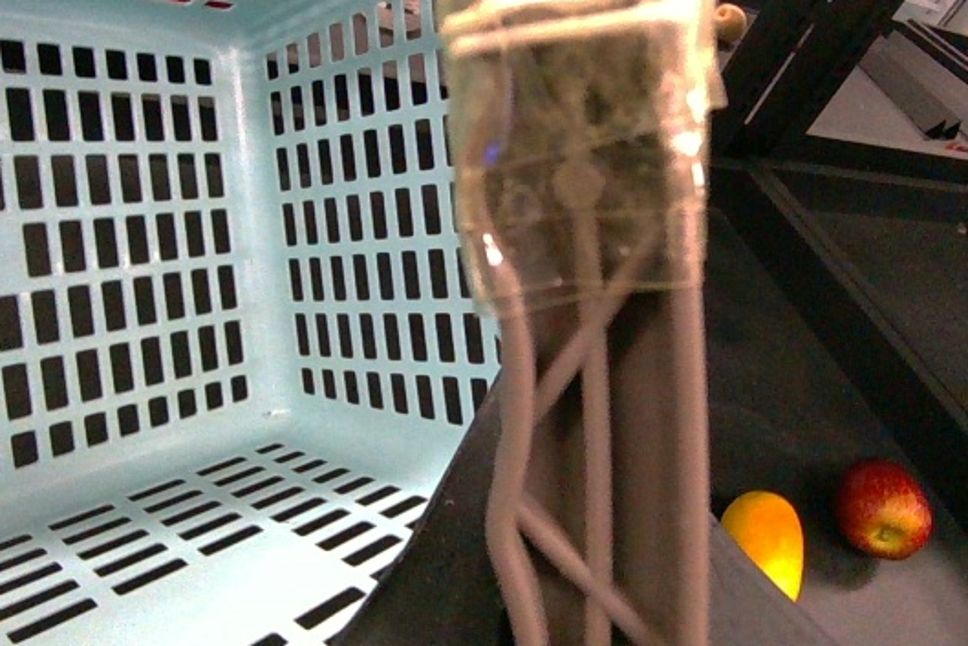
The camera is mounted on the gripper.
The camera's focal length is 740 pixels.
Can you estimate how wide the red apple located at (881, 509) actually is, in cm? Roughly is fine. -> 8 cm
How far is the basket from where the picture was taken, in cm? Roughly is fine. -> 33 cm
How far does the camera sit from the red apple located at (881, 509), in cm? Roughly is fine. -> 64 cm
